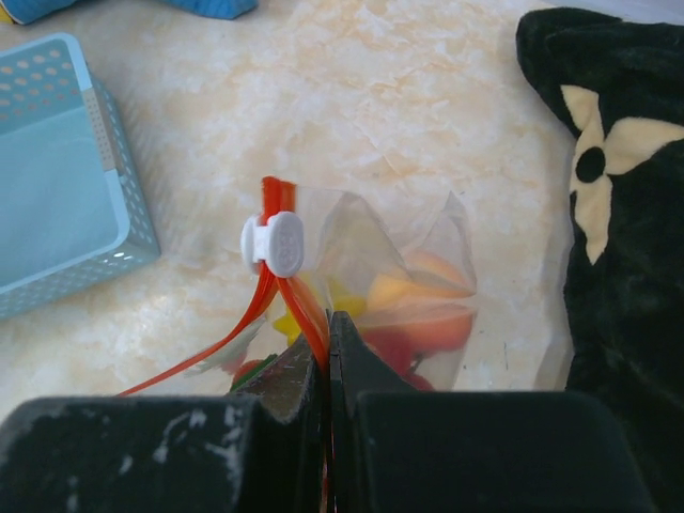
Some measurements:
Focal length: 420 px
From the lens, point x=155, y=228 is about forty-one centimetres away.
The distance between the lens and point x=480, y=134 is forty-two centimetres.
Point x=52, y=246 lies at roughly forty-one centimetres from the camera.
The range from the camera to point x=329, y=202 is forty-two centimetres.
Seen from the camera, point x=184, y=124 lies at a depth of forty-three centimetres.
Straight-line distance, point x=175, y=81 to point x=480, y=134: thirty-two centimetres.
